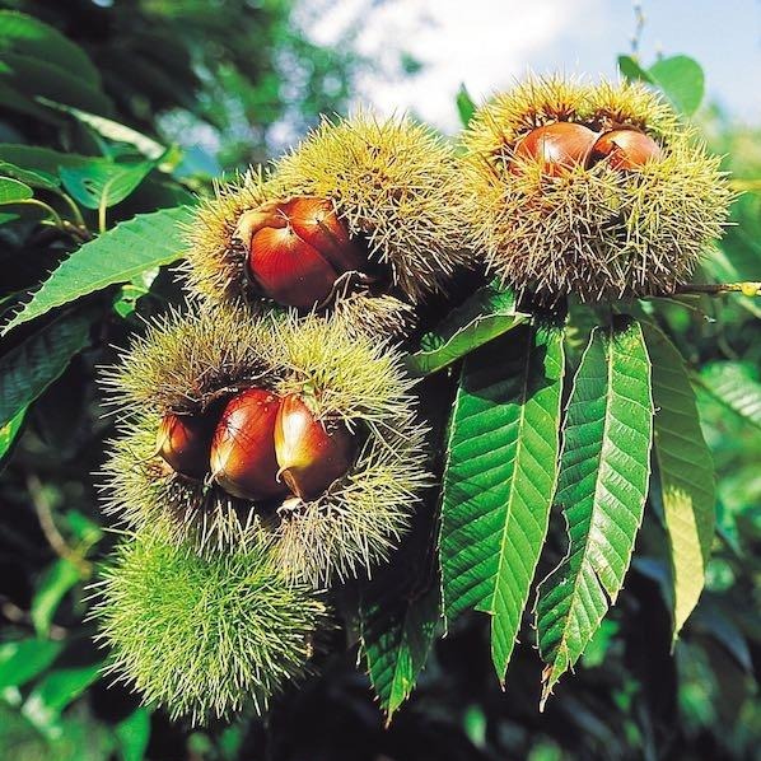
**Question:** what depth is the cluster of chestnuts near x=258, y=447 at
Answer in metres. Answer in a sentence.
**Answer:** The cluster of chestnuts near x=258, y=447 is at a depth of 0.333 metres.

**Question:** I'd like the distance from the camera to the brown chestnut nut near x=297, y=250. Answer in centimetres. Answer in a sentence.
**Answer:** The brown chestnut nut near x=297, y=250 sits 34.7 centimetres from the camera.

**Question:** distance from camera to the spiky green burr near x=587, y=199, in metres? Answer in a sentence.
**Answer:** The z-distance from the camera to the spiky green burr near x=587, y=199 is 0.334 metres.

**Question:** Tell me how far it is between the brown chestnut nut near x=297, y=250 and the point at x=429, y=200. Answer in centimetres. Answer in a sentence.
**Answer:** The brown chestnut nut near x=297, y=250 and the point at x=429, y=200 sit about 3.7 centimetres from each other.

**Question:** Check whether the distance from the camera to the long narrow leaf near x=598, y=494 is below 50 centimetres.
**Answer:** Yes

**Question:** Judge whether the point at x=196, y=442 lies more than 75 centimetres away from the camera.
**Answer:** No

